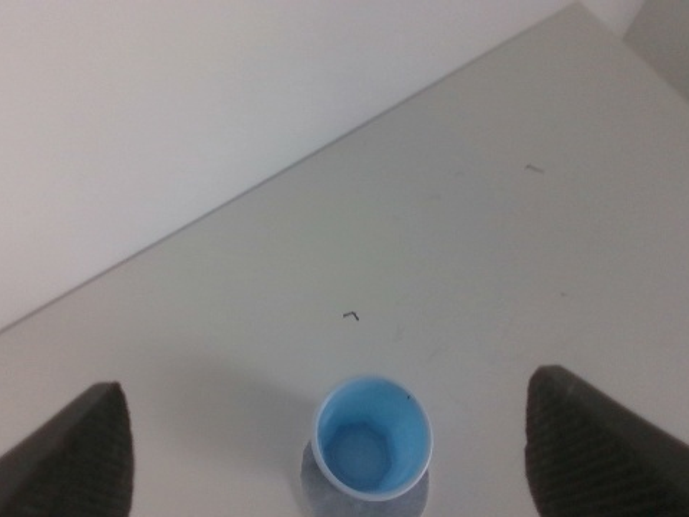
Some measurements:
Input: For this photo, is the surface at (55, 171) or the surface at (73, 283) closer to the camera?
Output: surface at (55, 171)
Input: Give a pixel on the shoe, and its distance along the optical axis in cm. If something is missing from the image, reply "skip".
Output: skip
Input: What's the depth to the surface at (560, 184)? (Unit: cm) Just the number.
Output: 59.1
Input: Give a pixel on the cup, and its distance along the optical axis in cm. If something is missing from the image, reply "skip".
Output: (372, 440), 46.0 centimetres
